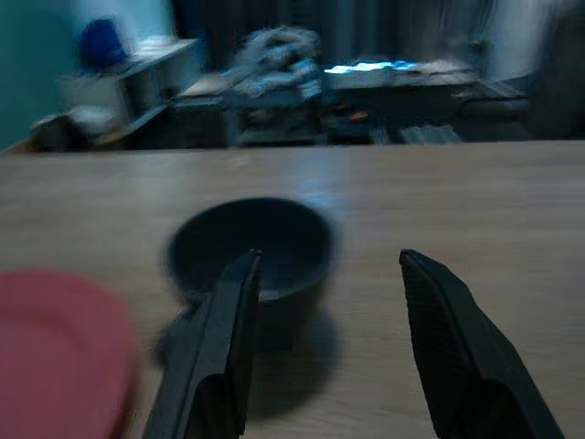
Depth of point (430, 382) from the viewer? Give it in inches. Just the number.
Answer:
3.3
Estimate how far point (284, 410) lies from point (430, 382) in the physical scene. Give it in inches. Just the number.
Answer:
4.7
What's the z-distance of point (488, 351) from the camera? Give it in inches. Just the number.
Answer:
2.7
